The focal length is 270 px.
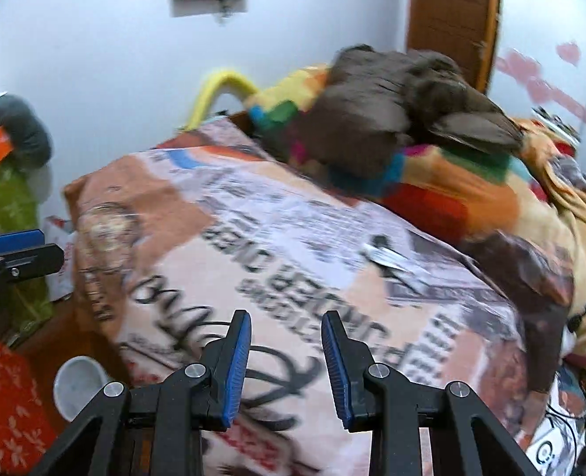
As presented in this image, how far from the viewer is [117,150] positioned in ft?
3.344

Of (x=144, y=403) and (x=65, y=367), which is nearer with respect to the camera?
(x=144, y=403)

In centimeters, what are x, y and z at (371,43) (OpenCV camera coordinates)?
(70.4, -172.2, 187.0)

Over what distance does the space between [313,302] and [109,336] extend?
33.9 centimetres

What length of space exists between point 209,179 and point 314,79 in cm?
49.6

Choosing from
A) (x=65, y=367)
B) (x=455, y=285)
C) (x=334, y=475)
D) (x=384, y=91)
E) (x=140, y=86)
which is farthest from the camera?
(x=140, y=86)

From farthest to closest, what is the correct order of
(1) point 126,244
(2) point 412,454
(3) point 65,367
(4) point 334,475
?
1. (3) point 65,367
2. (1) point 126,244
3. (4) point 334,475
4. (2) point 412,454

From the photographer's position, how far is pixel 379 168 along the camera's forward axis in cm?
43.9

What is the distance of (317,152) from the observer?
491 millimetres

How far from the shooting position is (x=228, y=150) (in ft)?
1.969

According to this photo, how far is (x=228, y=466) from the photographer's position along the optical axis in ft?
0.717

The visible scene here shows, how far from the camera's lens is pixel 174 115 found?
1151 millimetres

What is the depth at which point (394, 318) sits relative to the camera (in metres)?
0.295

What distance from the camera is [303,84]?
73.1 centimetres

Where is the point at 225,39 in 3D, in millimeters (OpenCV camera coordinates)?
(-329, -1018, 1084)

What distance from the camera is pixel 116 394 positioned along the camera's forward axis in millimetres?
57

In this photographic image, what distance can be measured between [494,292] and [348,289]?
0.231 meters

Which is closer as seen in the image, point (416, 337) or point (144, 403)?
point (144, 403)

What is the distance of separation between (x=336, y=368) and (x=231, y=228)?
13.52 inches

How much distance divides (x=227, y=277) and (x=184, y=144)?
487 millimetres

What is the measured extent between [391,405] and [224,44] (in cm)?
151.5

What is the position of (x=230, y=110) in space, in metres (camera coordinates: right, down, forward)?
(-0.340, -0.717, 1.371)
